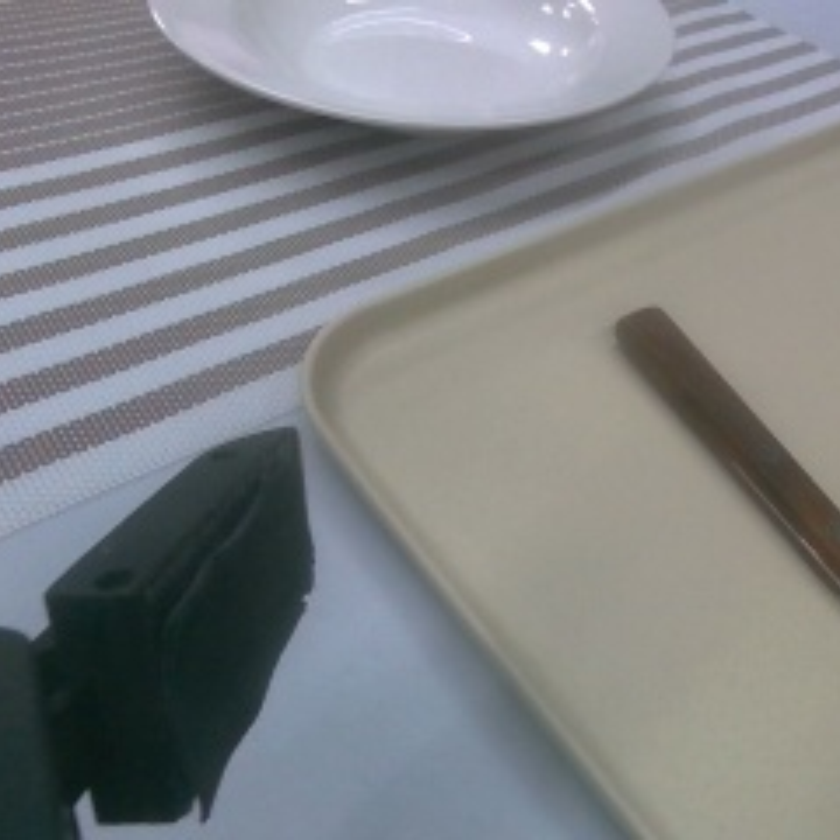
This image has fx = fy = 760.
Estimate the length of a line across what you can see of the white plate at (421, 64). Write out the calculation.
True size ≈ 17.4 cm
Opposite edges: (201, 64), (666, 64)
Size in the image = 666 - 201 = 465 px
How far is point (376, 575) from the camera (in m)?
0.180
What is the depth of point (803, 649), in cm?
17.8
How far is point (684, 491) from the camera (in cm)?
20.4
